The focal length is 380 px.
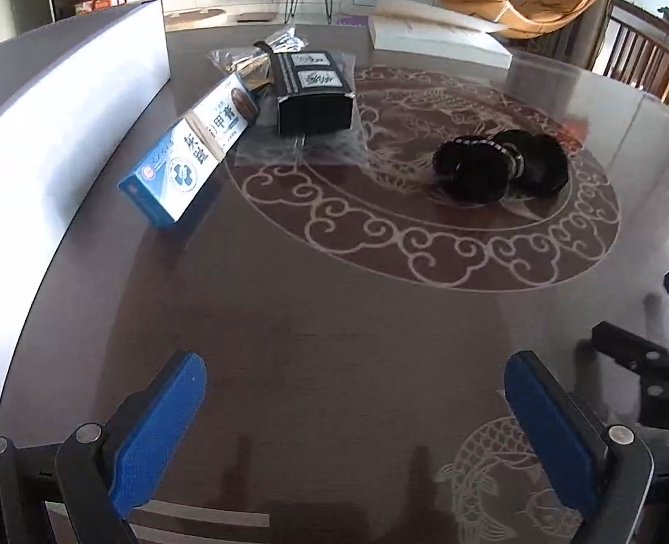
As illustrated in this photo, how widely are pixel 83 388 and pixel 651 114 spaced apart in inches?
32.87

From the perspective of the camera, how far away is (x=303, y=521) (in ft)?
0.414

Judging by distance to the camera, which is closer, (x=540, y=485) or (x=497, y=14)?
(x=540, y=485)

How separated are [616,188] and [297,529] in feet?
1.218

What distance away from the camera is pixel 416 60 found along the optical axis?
0.430 meters

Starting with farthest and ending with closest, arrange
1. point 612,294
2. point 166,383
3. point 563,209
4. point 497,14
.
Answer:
point 497,14, point 563,209, point 612,294, point 166,383

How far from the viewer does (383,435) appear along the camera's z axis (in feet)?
0.494

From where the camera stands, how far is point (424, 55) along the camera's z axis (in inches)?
17.53

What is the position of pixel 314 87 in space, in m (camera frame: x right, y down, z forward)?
(-0.016, -0.134, 0.251)

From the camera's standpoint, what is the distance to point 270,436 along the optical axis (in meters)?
0.148

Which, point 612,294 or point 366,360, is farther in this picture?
point 612,294

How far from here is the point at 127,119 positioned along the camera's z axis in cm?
28.6

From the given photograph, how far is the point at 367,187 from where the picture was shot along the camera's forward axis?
0.252 m

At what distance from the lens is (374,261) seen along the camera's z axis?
0.694ft

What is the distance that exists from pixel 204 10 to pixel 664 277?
10.189ft

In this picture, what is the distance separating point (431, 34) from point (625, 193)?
13.50 inches

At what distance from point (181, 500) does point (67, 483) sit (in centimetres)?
9.2

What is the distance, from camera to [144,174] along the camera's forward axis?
0.619 ft

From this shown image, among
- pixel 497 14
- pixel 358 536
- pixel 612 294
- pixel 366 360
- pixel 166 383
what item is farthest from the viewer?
pixel 497 14

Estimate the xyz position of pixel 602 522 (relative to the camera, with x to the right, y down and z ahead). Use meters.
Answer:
(0.045, 0.045, 0.042)

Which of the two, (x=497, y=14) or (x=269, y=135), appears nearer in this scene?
(x=269, y=135)

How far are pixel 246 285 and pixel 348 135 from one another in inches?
6.47

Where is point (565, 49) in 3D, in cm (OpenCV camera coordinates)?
(156.1, -149.1, 186.8)
